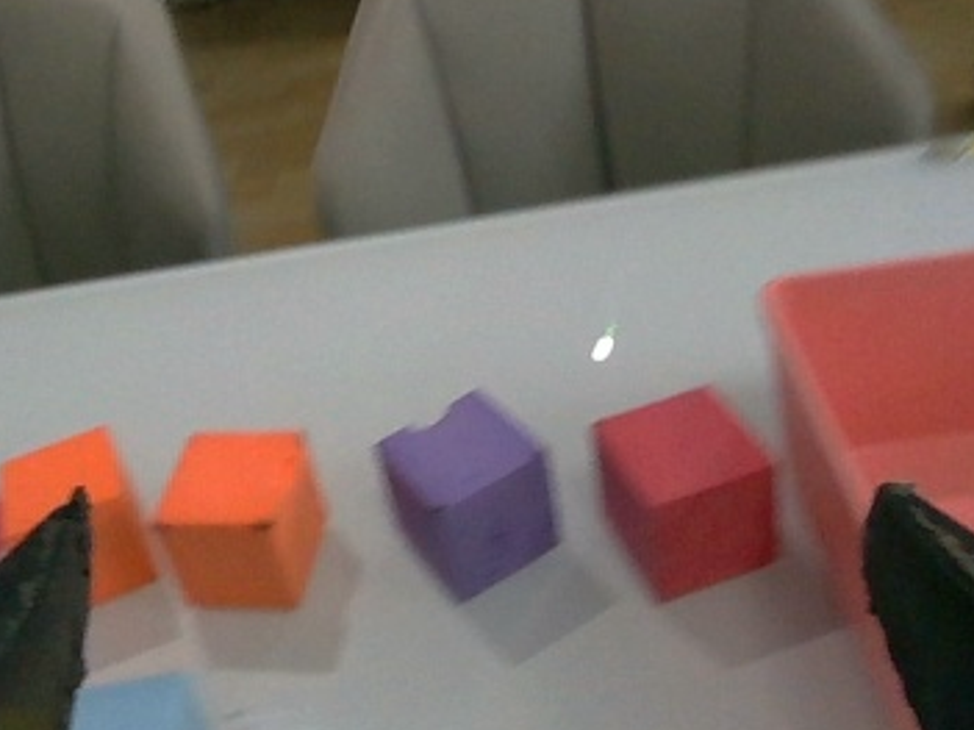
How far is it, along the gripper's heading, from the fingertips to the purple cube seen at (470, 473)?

30.7 centimetres

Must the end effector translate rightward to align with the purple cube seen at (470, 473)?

Yes

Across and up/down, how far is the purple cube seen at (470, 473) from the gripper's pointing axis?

Right: 4.9 centimetres, down: 25.5 centimetres

